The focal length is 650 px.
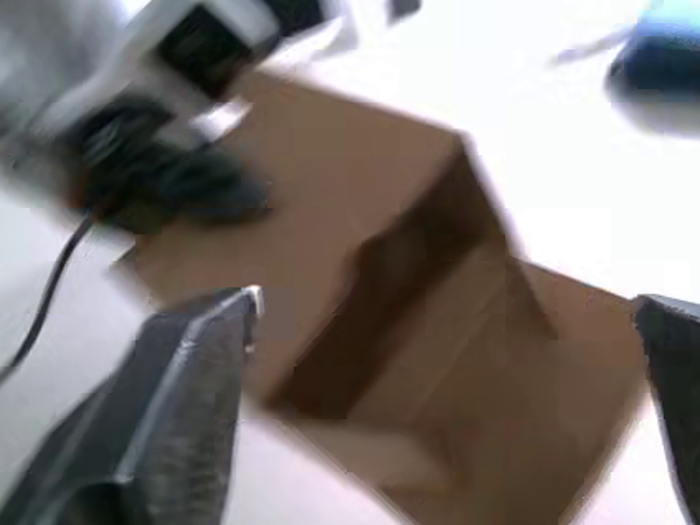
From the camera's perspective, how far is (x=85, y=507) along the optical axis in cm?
6.5

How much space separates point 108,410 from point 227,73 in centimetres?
21.5

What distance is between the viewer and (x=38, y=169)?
0.872ft

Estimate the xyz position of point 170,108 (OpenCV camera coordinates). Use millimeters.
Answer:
(-69, -60, 260)

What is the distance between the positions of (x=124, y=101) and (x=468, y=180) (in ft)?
0.471

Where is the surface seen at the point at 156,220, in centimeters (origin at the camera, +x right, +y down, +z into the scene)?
(-7.0, -1.5, 24.3)

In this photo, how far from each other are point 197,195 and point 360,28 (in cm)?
50.2

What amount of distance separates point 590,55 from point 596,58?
1.2 centimetres

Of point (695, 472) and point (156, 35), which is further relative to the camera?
point (156, 35)

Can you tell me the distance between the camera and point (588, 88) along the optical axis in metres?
0.463

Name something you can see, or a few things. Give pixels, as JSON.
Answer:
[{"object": "box", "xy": [416, 388]}]

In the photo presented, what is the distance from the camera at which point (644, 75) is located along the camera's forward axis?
0.427 m

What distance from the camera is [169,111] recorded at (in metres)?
0.258

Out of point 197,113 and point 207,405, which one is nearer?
point 207,405

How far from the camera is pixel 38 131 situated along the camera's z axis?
0.866 ft

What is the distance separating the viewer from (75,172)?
0.255 meters

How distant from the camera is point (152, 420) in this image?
0.221 ft

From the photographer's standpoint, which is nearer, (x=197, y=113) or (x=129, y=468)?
(x=129, y=468)
